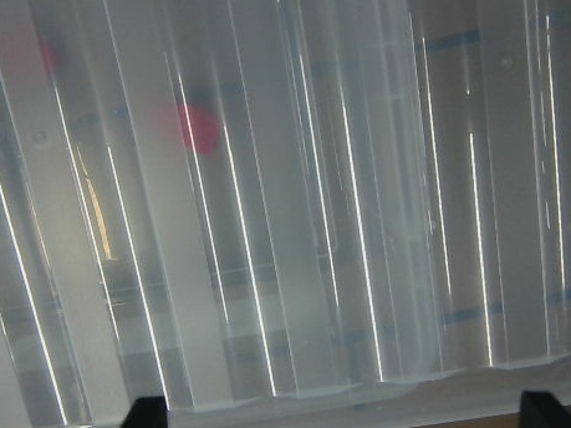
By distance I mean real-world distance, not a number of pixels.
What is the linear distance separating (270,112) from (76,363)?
0.642 feet

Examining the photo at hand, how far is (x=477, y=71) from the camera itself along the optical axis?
0.995 feet

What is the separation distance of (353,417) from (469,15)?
0.240 meters

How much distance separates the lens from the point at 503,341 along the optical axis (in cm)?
34.2

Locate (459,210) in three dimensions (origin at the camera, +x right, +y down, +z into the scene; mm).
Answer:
(99, -2, 323)

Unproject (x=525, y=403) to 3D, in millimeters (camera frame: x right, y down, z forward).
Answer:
(59, 47, 142)

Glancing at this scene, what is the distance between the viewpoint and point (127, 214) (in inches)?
13.16

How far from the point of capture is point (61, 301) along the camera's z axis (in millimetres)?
350

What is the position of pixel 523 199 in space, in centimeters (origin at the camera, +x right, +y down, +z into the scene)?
(13.4, -0.8, 32.1)

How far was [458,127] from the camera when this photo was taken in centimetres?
31.1

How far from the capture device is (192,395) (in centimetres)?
36.1

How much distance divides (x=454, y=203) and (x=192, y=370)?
18.6 cm

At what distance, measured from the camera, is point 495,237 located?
1.072 feet

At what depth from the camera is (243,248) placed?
33.7 centimetres

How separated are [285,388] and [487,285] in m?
0.136

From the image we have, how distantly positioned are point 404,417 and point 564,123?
193 millimetres

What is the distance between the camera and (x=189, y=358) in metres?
0.355
